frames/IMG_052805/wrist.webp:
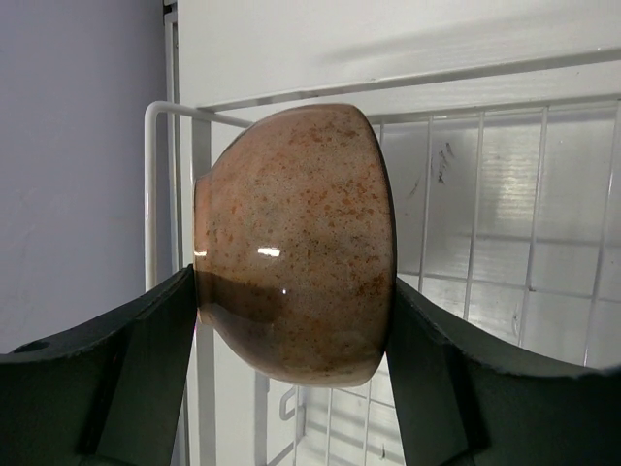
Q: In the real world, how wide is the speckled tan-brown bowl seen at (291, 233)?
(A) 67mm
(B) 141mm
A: A
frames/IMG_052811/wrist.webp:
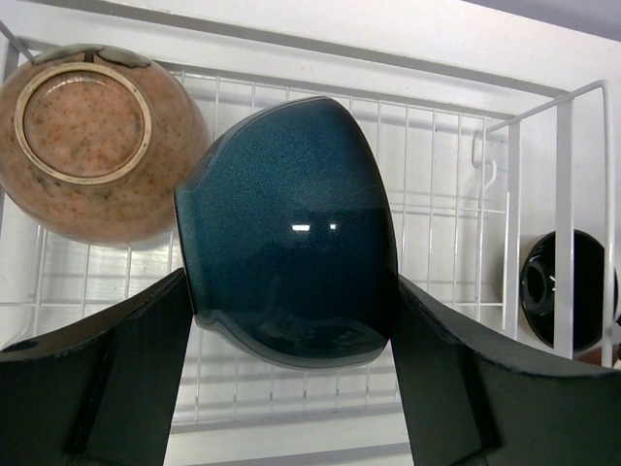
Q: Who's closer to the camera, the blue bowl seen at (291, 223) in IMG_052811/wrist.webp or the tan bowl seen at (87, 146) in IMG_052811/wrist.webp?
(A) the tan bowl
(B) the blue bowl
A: B
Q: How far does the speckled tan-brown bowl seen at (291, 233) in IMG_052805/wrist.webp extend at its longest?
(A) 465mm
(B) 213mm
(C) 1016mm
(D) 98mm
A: D
